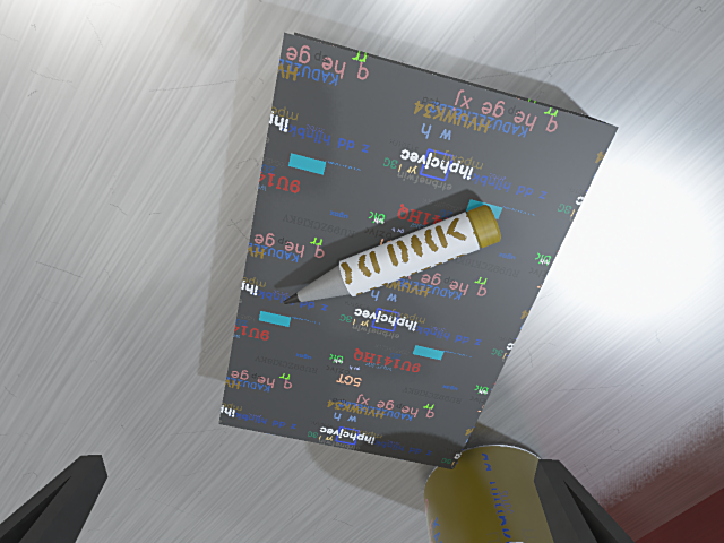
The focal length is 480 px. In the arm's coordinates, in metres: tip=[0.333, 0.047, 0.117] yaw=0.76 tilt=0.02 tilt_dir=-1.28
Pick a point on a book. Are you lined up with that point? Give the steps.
Book: at (373, 189)
Going straight down, the gripper lands at: (345, 228)
Gap right in the picture ≈ 0.010 m
Gap up in the picture ≈ 0.015 m
Picture right, in the arm's axes = (cos(yaw), sin(yaw)) = (cos(0.76), sin(0.76)) = (0.725, 0.689)
Picture up, in the arm's axes = (-sin(yaw), cos(yaw)) = (-0.689, 0.725)
Move = gap right × picture right + gap up × picture up = 0.010 × (0.725, 0.689) + 0.015 × (-0.689, 0.725) = (-0.003, 0.018) m
Target = tip + move = (0.333, 0.047) + (-0.003, 0.018) = (0.330, 0.065) m
Length of the move = √((-0.003)² + 0.018²) = 0.018 m
Lined up (within 0.02 m)? 0.018 < 0.02, so yes
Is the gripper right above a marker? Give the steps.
Marker: at (405, 256)
Going straight down, the gripper lands at: (345, 228)
Gap right in the picture ≈ 0.021 m
Gap up in the picture ≈ -0.005 m
Picture right, in the arm's axes = (cos(yaw), sin(yaw)) = (cos(0.76), sin(0.76)) = (0.725, 0.689)
Picture up, in the arm's axes = (-sin(yaw), cos(yaw)) = (-0.689, 0.725)
Move = gap right × picture right + gap up × picture up = 0.021 × (0.725, 0.689) + (-0.005) × (-0.689, 0.725) = (0.019, 0.011) m
Target = tip + move = (0.333, 0.047) + (0.019, 0.011) = (0.352, 0.058) m
Length of the move = √(0.019² + 0.011²) = 0.022 m
Lined up (within 0.02 m)? 0.022 ≥ 0.02, so no
